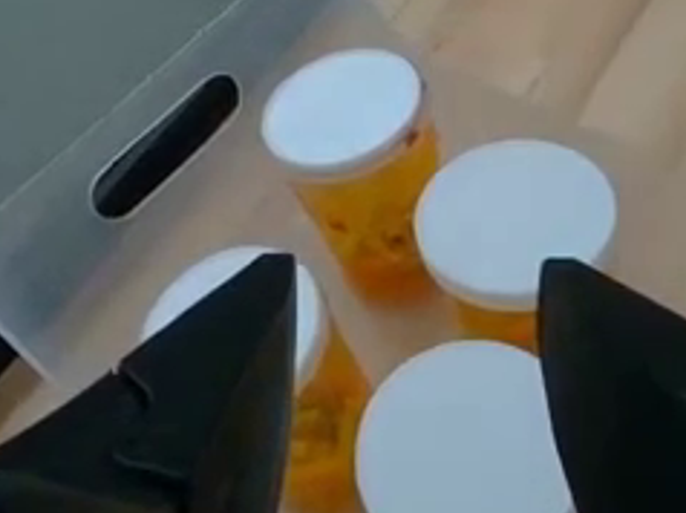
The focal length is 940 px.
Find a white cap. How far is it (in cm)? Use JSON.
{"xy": [520, 206], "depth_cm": 22.1}
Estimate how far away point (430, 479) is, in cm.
18.2
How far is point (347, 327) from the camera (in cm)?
29.4
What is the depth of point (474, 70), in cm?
35.7
